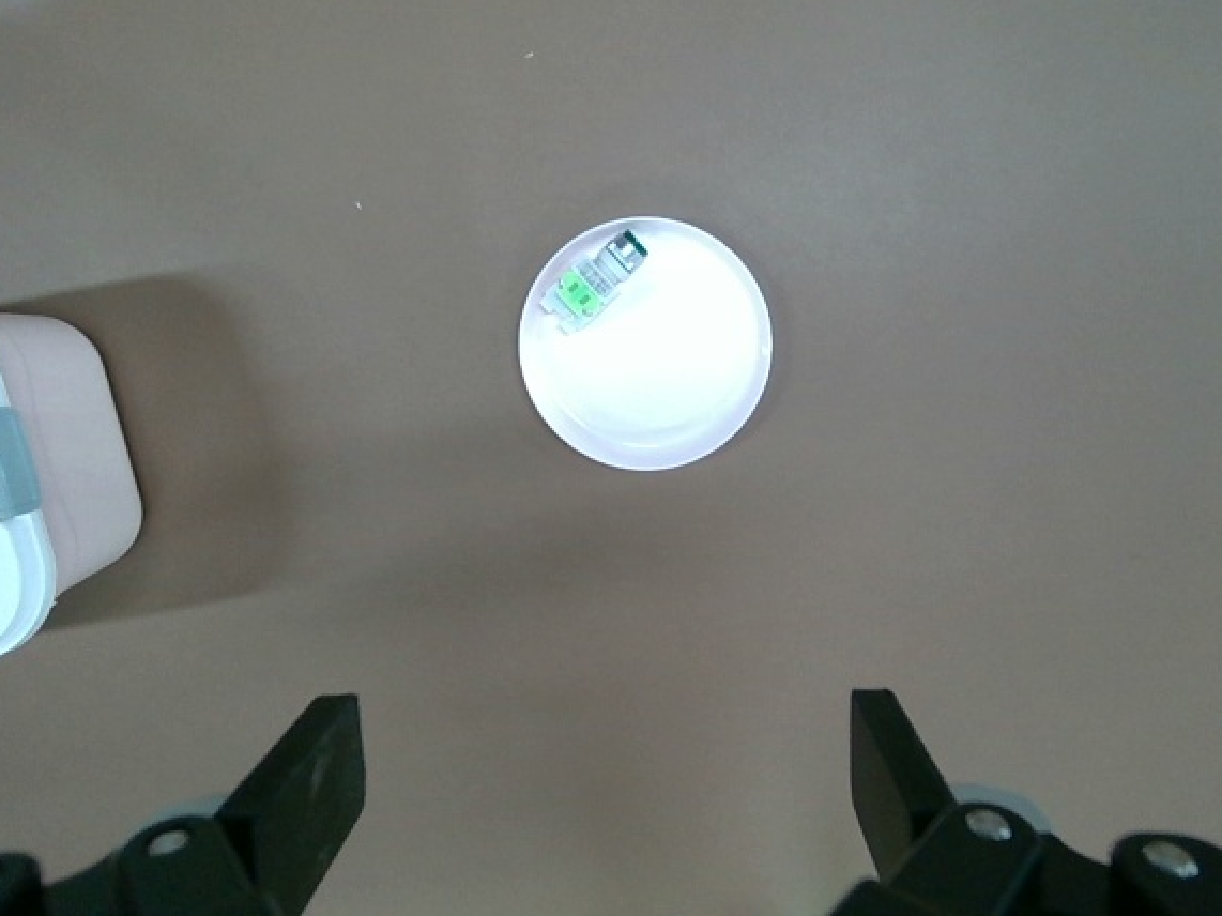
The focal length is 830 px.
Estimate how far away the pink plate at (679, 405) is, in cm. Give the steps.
True size ≈ 18.7 cm
Edge pixels: (555, 433), (735, 253)
Apparent size = √((735 − 555)² + (433 − 253)²) = 255 px
Distance from the camera = focal length × true size ÷ apparent size = 830 × 18.7 ÷ 255 = 60.9 cm
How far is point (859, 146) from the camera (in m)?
0.597
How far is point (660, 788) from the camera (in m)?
0.667
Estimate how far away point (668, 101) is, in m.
0.598
